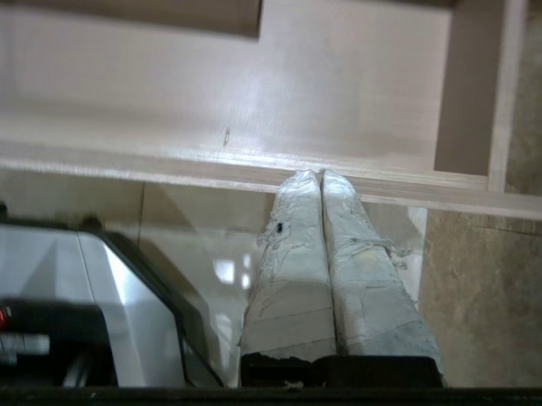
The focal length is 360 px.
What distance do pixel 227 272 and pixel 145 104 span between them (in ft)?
1.226

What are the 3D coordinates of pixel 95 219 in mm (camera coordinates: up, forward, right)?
(-33, 726, -341)

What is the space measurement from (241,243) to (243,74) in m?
0.355

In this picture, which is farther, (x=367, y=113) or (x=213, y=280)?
(x=213, y=280)

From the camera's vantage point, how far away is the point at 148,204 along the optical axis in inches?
28.49

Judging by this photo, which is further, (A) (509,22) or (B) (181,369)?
(B) (181,369)

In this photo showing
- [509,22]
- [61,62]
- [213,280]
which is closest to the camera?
[509,22]

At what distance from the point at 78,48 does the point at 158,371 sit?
0.430m

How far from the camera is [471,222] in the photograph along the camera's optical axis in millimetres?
596

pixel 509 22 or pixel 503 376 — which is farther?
pixel 503 376

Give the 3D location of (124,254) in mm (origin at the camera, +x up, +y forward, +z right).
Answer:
(-69, 504, -198)

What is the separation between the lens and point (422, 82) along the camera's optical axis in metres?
0.476

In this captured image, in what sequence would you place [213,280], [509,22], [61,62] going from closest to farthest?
[509,22] < [61,62] < [213,280]

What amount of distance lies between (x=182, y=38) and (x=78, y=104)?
0.497 ft

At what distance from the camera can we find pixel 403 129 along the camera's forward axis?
0.479m

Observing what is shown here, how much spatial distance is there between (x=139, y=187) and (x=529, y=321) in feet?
2.219

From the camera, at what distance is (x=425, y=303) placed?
0.713 m

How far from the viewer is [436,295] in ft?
2.220

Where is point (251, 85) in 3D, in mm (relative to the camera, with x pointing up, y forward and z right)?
(150, 470, -25)

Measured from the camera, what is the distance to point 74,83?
1.514 ft

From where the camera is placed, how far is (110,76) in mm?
462

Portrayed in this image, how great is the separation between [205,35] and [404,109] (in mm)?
273

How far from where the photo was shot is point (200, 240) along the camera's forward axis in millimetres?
723
